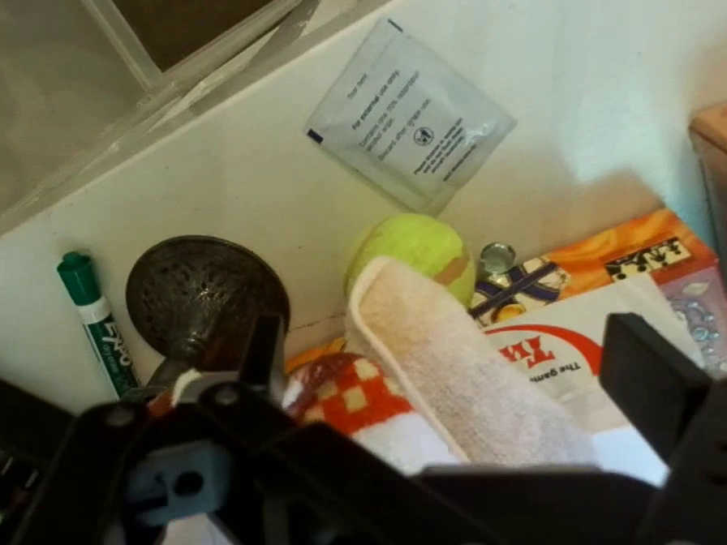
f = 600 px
Q: Does a band rising from the image's bottom edge touch the wipe packet @ column 413, row 115 before it touches the tennis ball?
A: no
Q: Which is nearer to bumping into the bottom border of the picture: the tennis ball or the wipe packet @ column 413, row 115?
A: the tennis ball
Q: Once the picture is given a quarter turn to the left, is the wipe packet @ column 413, row 115 positioned higher or lower than the dark metal goblet?
A: higher
Q: Does the left side of the frame lie nearer to the dark metal goblet than the right side does?
A: yes
